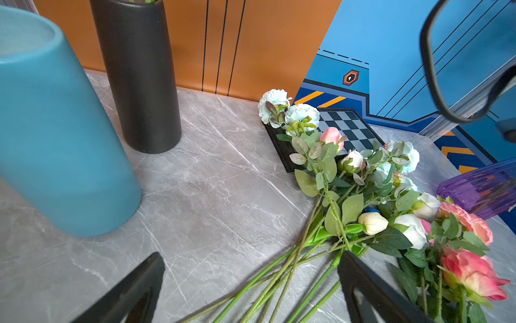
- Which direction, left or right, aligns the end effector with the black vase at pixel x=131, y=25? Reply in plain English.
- My answer: left.
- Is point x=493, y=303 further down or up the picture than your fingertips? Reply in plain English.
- In the picture, point x=493, y=303 appears further down.
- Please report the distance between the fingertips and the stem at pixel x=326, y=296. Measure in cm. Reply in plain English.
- 23.9 cm away.
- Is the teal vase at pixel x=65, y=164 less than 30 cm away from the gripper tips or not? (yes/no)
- Yes.
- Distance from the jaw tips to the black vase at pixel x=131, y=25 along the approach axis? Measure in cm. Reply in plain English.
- 16.9 cm.
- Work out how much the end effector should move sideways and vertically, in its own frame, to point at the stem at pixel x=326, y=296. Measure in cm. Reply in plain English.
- Move 10.7 cm to the right and 19.6 cm down.
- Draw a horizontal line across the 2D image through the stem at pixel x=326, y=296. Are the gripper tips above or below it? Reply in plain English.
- The gripper tips appear above the stem at pixel x=326, y=296 in the 2D image.
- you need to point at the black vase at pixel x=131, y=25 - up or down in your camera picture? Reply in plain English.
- I'd say up.
